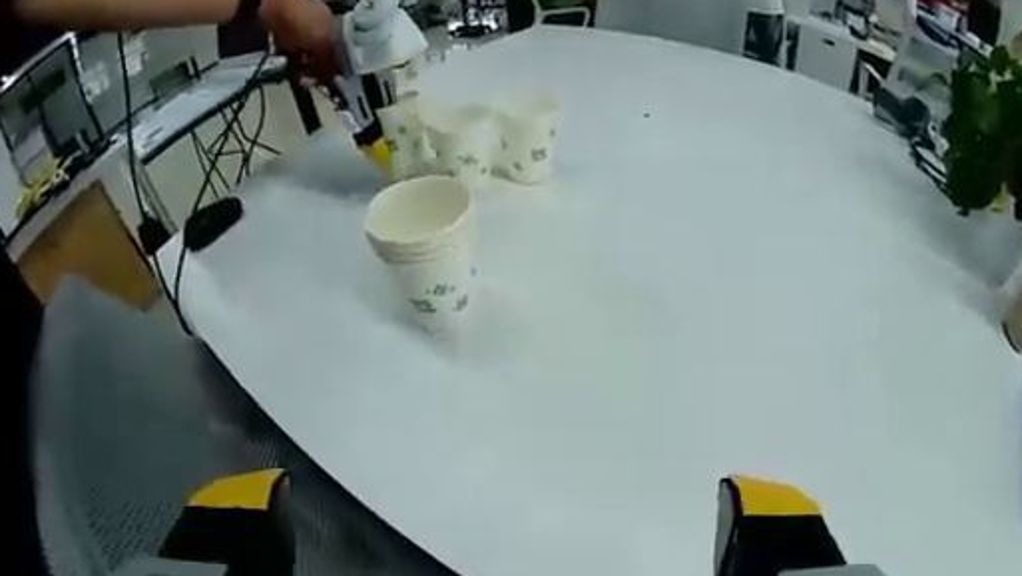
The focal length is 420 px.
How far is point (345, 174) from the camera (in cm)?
52.7
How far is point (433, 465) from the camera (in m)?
0.245
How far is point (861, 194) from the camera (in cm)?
41.4
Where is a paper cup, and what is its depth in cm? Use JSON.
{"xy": [463, 136], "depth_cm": 39.6}
